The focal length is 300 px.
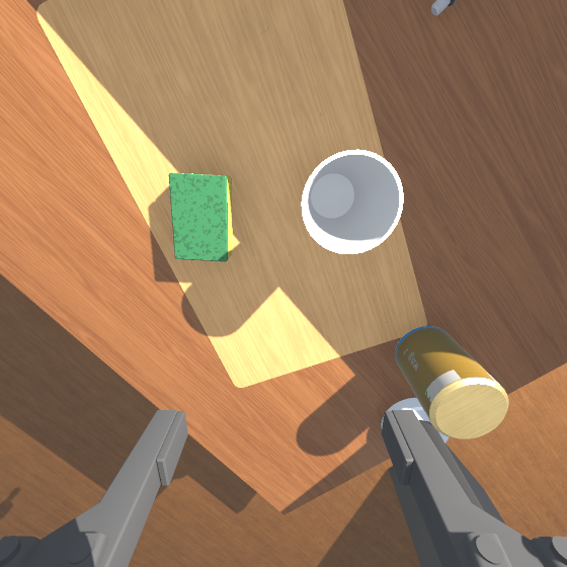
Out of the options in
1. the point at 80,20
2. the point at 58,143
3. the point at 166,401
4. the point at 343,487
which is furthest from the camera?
the point at 343,487

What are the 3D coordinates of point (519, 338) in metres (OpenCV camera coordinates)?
(0.302, 0.070, 0.380)

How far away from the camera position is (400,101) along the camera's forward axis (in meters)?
0.29

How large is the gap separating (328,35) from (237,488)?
1.65 metres

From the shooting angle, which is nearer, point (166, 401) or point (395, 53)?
point (395, 53)

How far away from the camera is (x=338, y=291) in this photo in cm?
36.3

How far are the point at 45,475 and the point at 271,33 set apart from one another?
192.5cm

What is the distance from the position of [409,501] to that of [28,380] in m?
1.59

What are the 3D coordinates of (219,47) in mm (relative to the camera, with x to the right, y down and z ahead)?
(-61, -224, 283)

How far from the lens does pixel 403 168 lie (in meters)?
0.32

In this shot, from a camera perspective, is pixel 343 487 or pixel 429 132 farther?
pixel 343 487

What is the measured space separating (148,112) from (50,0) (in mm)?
119

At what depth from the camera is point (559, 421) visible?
1.22 meters

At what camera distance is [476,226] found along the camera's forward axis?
33.4 centimetres

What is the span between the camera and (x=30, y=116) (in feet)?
1.00

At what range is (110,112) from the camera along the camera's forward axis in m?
0.30

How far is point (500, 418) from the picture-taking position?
285mm
